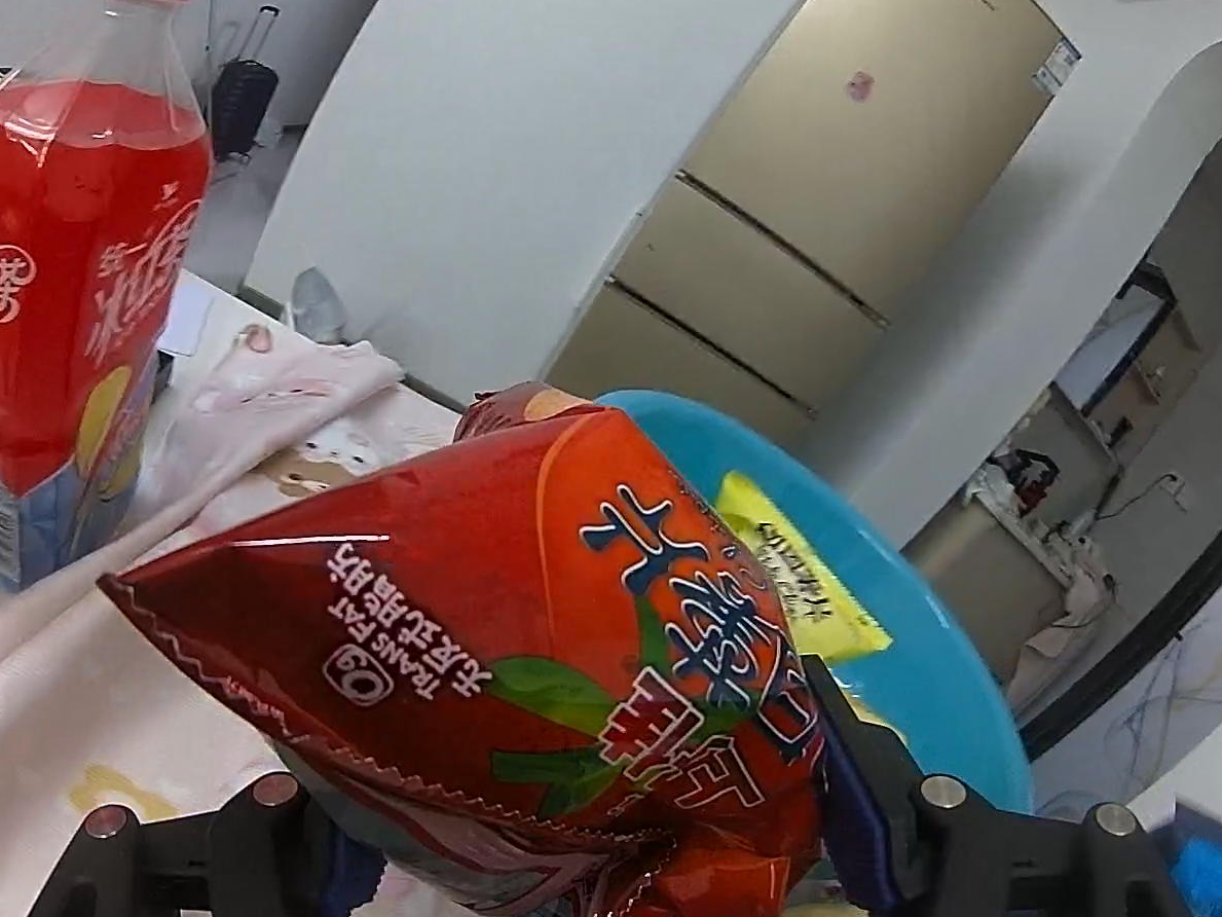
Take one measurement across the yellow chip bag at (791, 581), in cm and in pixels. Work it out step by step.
Actual size ~ 13.2 cm
Opposite edges: (718, 495), (857, 658)
Apparent size = sqrt((857 - 718)**2 + (658 - 495)**2) = 214 px
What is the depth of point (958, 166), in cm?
99.4
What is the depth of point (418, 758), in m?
0.063
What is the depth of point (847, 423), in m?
1.660
